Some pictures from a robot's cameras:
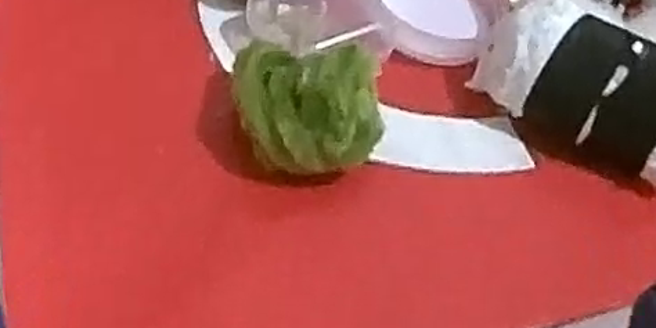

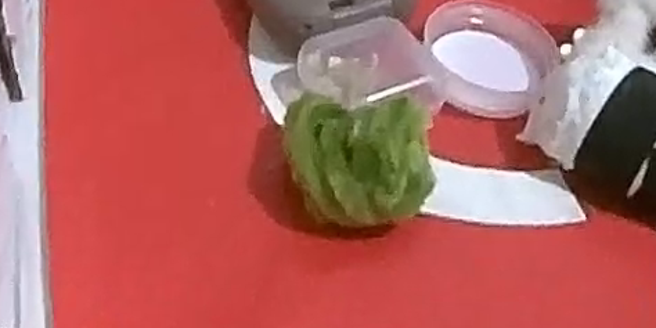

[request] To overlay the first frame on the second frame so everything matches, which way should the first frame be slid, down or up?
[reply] Down.
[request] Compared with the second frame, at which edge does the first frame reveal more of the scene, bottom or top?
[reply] Bottom.
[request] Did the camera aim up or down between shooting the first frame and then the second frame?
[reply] Up.
